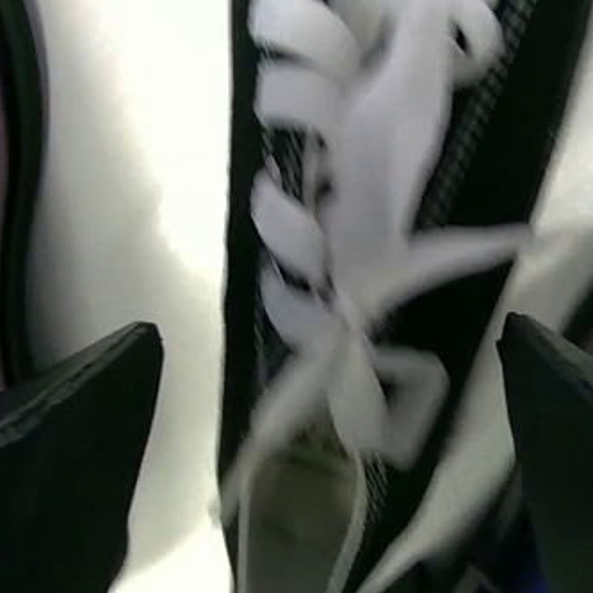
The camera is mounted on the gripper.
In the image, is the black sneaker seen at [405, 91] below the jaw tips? No.
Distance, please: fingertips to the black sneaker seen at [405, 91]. Approximately 57 mm.
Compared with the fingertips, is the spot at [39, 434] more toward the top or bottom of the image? Bottom.
